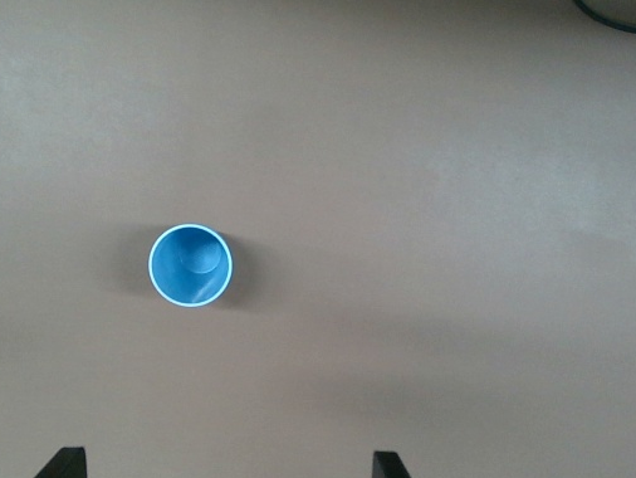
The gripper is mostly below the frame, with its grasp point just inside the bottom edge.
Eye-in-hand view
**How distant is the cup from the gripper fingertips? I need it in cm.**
41.4 centimetres

